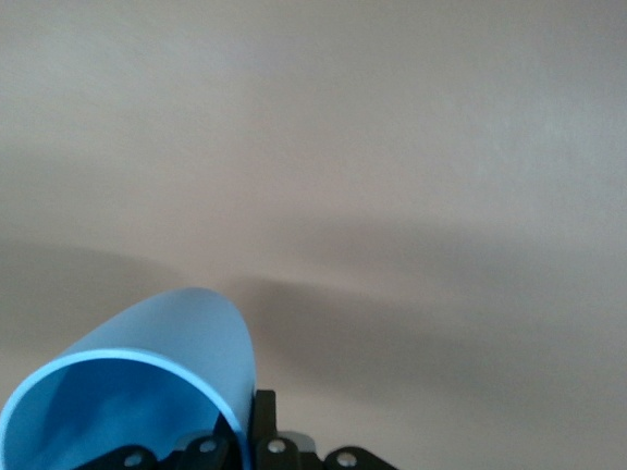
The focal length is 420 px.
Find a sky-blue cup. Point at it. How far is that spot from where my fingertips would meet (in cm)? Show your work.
Where the fingertips would meet: pixel (253, 416), depth: about 16.4 cm
Sky-blue cup: pixel (149, 380), depth: about 20.7 cm
Forward = object depth - fingertip depth = 20.7 - 16.4 = 4.3 cm
Right of the fingertips: about -5.4 cm
Down from the fingertips: about -0.2 cm
Straight-line distance = sqrt(forward^2 + right^2 + down^2) = sqrt(4.3^2 + (-5.4)^2 + (-0.2)^2) = 6.9 cm
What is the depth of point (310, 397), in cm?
32.7
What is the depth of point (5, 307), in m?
0.306
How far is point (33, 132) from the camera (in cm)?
27.2
